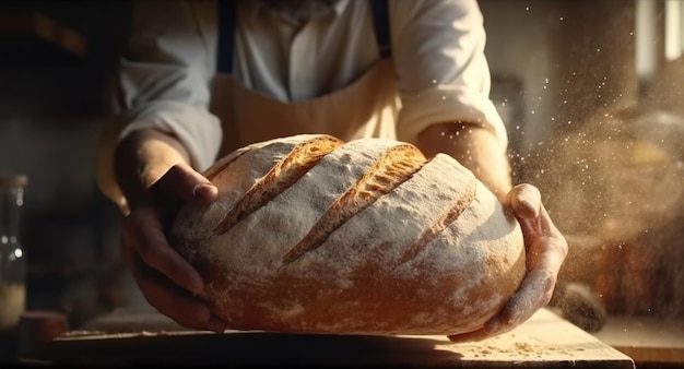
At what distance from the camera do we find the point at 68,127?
1.37 m

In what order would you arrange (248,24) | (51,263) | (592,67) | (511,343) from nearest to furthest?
(592,67), (511,343), (248,24), (51,263)

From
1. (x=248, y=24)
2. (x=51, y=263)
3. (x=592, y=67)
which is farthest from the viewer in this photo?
(x=51, y=263)

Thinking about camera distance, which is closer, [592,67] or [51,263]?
[592,67]

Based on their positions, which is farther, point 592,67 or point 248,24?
point 248,24

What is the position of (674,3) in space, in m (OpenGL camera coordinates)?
(0.28, 0.15, -0.65)

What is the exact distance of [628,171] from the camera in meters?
0.63

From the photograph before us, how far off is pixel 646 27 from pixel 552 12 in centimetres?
8

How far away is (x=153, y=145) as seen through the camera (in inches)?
31.4

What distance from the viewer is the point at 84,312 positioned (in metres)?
1.09

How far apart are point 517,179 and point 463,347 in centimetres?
18

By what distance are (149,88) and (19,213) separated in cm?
37

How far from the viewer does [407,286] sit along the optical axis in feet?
2.11

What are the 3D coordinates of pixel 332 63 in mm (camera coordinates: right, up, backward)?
(-10, 133, -853)

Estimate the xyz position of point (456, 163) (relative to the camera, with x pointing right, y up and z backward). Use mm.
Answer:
(103, 19, -700)

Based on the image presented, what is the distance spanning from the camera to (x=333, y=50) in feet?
2.81

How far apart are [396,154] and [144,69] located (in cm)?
39

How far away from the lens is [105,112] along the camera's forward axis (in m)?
1.24

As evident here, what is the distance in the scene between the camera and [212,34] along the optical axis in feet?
2.93

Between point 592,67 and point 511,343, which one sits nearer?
point 592,67

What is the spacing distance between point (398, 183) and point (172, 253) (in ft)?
0.67

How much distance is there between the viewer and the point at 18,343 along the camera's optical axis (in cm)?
81

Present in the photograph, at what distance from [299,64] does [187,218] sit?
0.82ft
